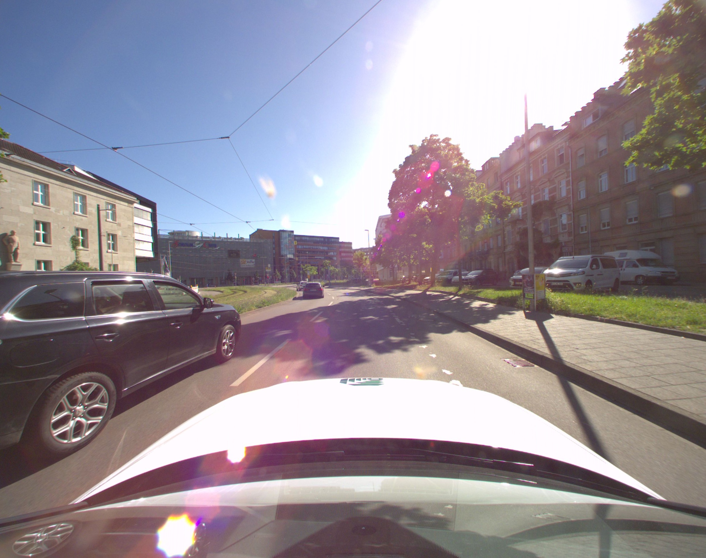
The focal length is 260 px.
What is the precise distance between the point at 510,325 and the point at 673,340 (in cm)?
282

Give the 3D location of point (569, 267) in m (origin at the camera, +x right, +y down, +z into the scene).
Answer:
(10.46, -0.48, 13.04)

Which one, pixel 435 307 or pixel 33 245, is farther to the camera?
pixel 33 245

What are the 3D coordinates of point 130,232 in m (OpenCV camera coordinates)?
(-28.61, -5.57, 33.15)

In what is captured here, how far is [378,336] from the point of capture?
6.73 meters

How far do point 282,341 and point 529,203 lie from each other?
9032mm

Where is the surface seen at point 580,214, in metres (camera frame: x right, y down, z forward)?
(22.97, -6.47, 27.30)

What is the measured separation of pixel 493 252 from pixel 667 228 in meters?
25.1

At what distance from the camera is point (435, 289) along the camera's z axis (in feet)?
70.2

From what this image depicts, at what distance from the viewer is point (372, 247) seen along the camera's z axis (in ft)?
200

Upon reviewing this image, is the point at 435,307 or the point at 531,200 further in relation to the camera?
the point at 435,307

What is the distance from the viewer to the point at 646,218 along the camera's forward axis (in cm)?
2102

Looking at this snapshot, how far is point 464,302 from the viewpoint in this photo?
41.8 feet

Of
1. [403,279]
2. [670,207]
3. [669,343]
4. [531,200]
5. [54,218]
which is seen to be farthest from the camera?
[403,279]

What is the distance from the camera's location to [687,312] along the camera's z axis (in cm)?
602

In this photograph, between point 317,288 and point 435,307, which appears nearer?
point 435,307

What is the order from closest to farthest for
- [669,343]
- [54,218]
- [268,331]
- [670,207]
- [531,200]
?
[669,343] → [268,331] → [531,200] → [670,207] → [54,218]

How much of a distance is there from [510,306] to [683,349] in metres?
5.96

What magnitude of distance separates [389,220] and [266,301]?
1236cm

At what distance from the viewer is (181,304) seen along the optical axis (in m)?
3.97

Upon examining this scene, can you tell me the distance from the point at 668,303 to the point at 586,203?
2503 centimetres

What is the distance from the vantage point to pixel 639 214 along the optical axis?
2159cm

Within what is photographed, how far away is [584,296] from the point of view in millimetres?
9833
